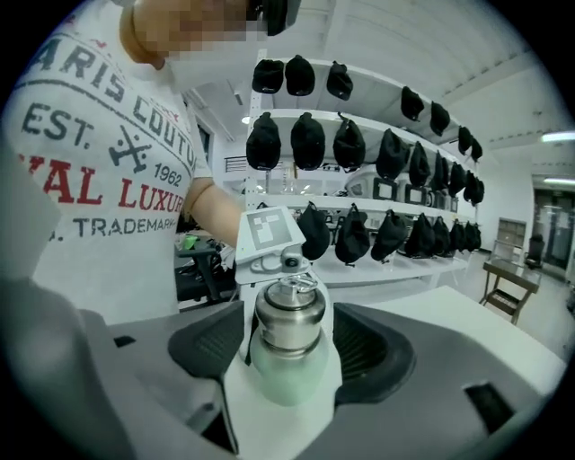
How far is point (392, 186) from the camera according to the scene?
2.396 feet

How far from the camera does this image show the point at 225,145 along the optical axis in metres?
5.27

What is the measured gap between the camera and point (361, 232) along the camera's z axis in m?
0.55

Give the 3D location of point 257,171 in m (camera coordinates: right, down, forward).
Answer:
(-0.133, -0.289, 0.560)

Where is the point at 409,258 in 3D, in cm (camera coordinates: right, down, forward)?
(93.6, 16.8, 83.2)

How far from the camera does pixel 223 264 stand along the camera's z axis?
1087 mm

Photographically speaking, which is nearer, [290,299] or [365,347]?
[365,347]

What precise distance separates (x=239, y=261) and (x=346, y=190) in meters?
1.01

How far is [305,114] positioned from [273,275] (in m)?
0.61

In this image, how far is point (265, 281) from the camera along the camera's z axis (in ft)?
0.54

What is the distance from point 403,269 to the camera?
68.2cm

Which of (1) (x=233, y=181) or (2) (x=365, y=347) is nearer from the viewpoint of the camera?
(2) (x=365, y=347)

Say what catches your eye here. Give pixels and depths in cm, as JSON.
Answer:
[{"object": "steel lid", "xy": [289, 317], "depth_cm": 7.6}]

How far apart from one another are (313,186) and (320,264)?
6.35m

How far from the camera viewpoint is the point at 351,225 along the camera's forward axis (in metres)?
0.55

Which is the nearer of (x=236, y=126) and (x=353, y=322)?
(x=353, y=322)

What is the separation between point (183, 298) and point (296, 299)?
1176 mm

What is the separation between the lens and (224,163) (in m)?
5.43
